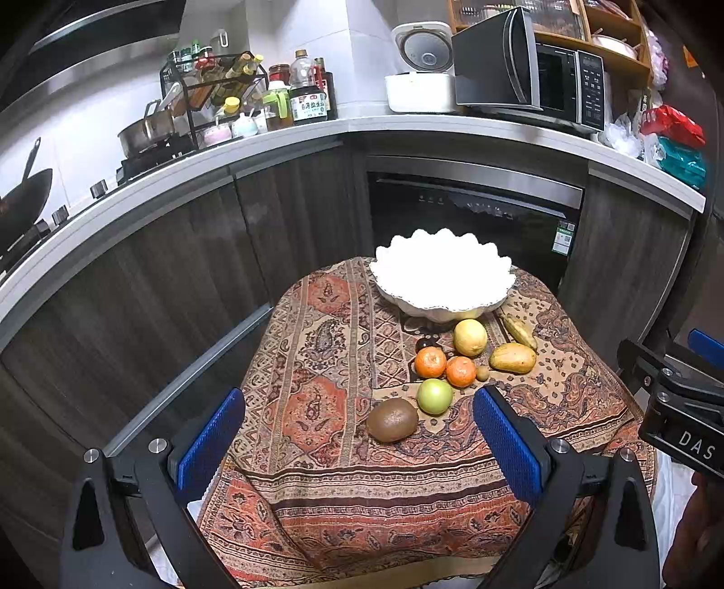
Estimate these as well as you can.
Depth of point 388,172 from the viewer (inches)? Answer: around 28.2 inches
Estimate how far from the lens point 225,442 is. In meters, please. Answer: around 0.089 meters
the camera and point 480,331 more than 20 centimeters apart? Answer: yes
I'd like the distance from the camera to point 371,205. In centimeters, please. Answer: around 81.8 centimeters
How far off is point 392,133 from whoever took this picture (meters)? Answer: around 0.631 meters
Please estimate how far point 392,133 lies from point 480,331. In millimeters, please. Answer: around 558 millimeters
